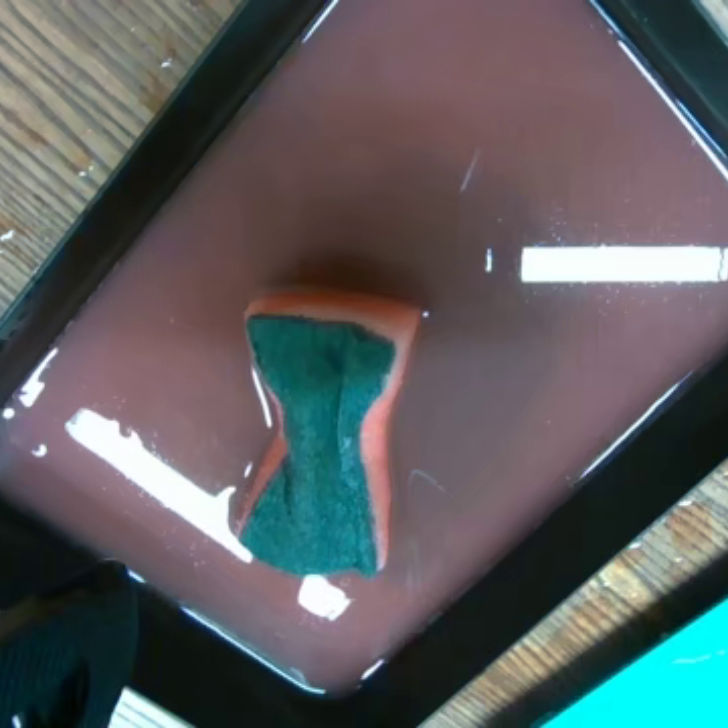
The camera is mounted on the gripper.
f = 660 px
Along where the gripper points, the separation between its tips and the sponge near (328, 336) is 10.7 cm.
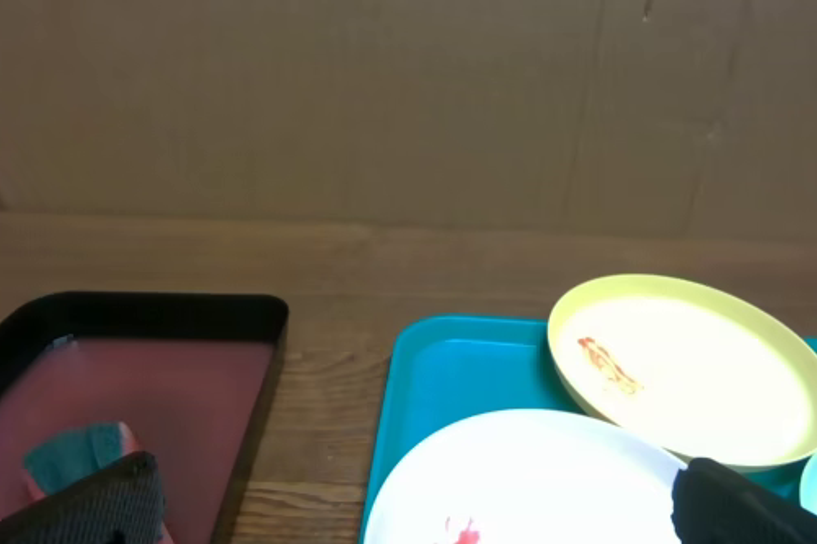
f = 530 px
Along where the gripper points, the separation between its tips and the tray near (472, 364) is 26.1 cm.
